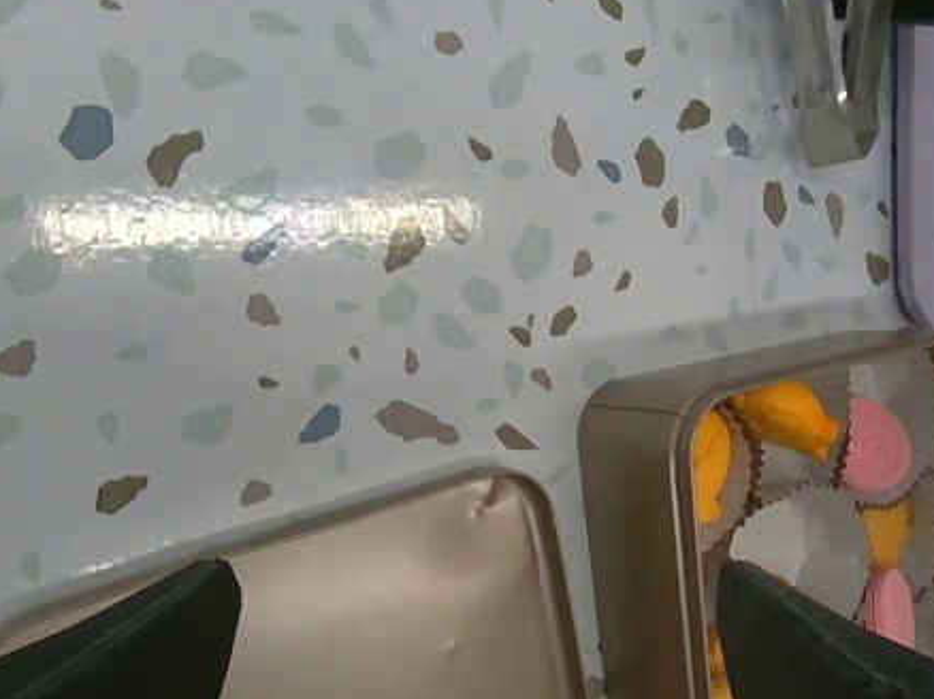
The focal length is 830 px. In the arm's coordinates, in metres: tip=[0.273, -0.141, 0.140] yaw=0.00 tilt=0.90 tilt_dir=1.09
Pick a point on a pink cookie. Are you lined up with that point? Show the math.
Pink cookie: pixel (877, 465)
Going straight down, the gripper lands at: (278, 489)
Offset right in the image ≈ 0.266 m
Offset up in the image ≈ -0.004 m
Image right, in the arm's axes = (cos(yaw), sin(yaw)) = (cos(0.00), sin(0.00)) = (1.000, 0.000)
Image up, in the arm's axes = (-sin(yaw), cos(yaw)) = (0.000, 1.000)
Move = offset right × image right + offset up × image up = 0.266 × (1.000, 0.000) + (-0.004) × (0.000, 1.000) = (0.266, -0.004) m
New position = tip + move = (0.273, -0.141) + (0.266, -0.004) = (0.539, -0.145) m
Distance to move = √(0.266² + (-0.004)²) = 0.266 m
Lined up (within 0.02 m)? 0.266 ≥ 0.02, so no
